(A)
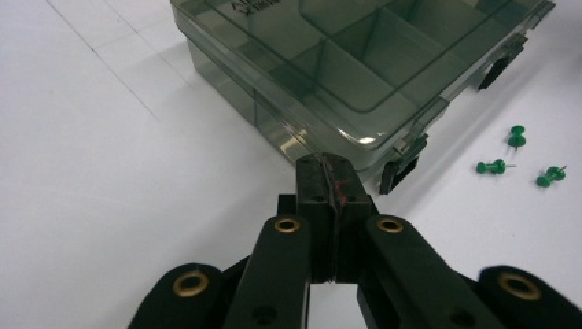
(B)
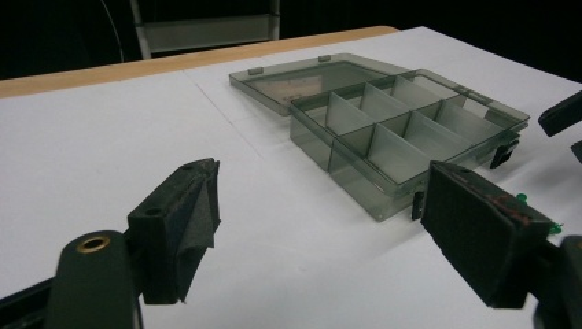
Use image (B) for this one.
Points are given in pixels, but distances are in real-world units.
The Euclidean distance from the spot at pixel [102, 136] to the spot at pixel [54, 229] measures 110 mm.
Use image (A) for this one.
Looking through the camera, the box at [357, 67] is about 149 mm away.
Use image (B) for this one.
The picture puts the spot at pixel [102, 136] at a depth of 282 mm.
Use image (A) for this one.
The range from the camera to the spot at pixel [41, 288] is 124 mm.
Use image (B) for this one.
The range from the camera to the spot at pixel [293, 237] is 210 mm.
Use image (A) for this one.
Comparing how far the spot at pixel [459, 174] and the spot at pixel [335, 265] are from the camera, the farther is the spot at pixel [459, 174].
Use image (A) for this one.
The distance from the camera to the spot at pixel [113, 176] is 152 mm.
